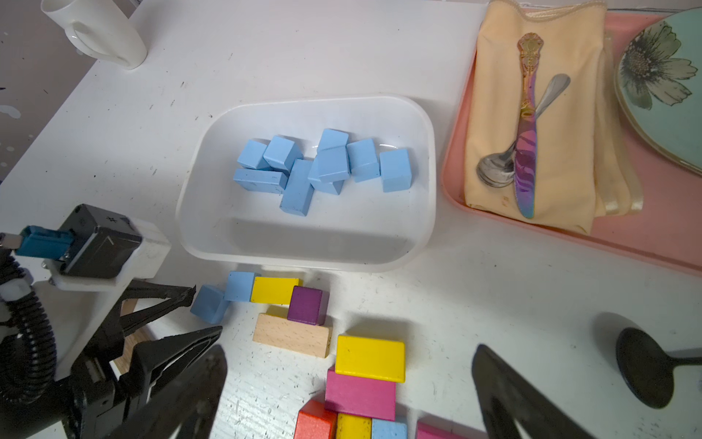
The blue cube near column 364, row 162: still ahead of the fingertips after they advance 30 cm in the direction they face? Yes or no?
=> No.
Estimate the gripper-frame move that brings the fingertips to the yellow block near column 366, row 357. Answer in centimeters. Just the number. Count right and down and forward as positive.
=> (1.4, 10.2, 7.4)
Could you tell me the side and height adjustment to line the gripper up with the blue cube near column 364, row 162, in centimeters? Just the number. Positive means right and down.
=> (1.4, -2.0)
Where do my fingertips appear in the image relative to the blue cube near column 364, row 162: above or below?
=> Below.
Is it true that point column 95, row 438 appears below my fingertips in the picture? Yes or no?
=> Yes.
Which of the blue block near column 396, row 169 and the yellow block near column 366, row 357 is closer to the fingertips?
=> yellow block
